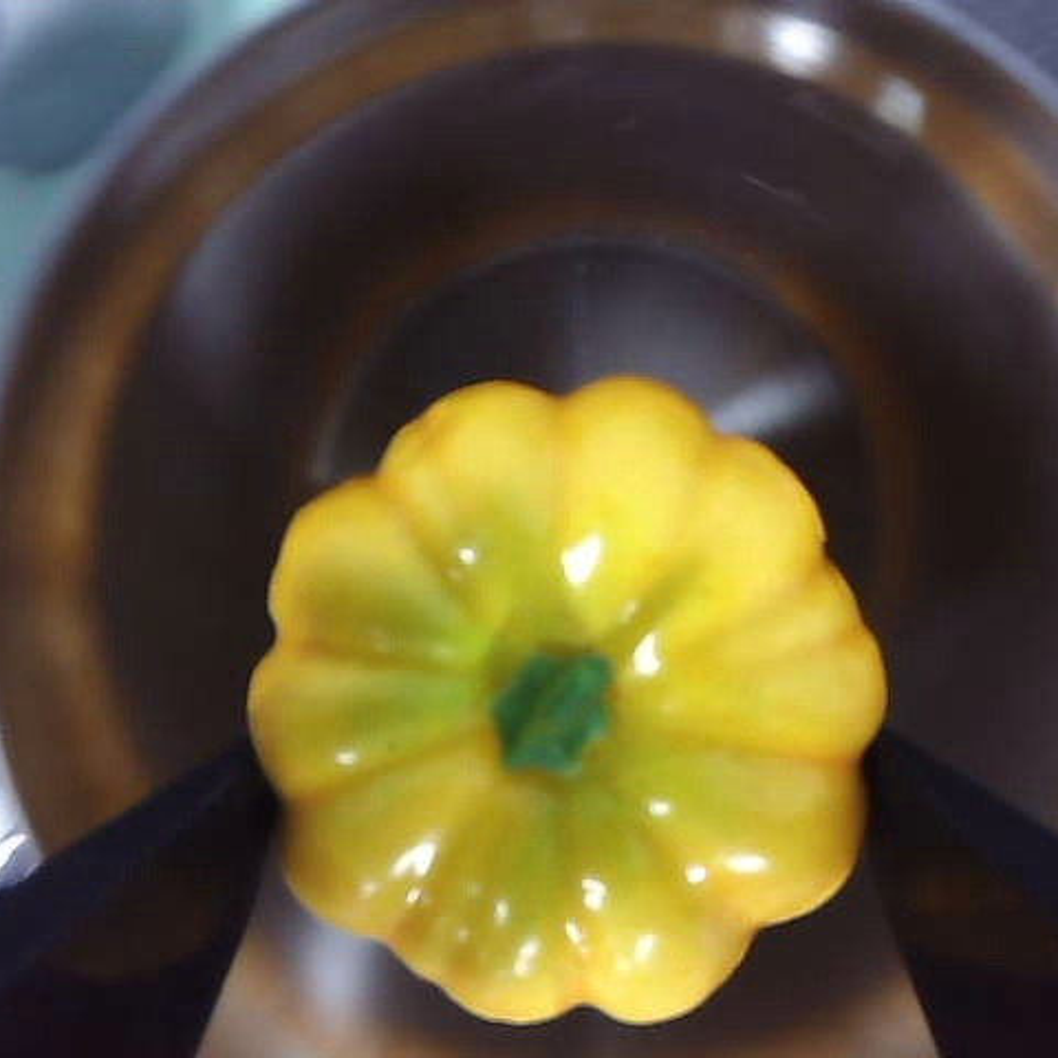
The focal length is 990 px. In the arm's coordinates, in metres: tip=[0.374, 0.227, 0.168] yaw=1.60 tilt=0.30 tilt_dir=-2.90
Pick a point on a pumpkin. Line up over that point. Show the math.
Pumpkin: at (571, 697)
Going straight down, the gripper lands at: (572, 764)
Offset right in the picture ≈ 0.000 m
Offset up in the picture ≈ 0.015 m
Picture right, in the arm's axes = (cos(yaw), sin(yaw)) = (cos(1.60), sin(1.60)) = (-0.029, 1.000)
Picture up, in the arm's axes = (-sin(yaw), cos(yaw)) = (-1.000, -0.029)
Move = offset right × picture right + offset up × picture up = 0.000 × (-0.029, 1.000) + 0.015 × (-1.000, -0.029) = (-0.015, 0.000) m
New position = tip + move = (0.374, 0.227) + (-0.015, 0.000) = (0.359, 0.227) m
Length of the move = √((-0.015)² + 0.000²) = 0.015 m
Lined up already (within 0.02 m)? 0.015 < 0.02, so yes
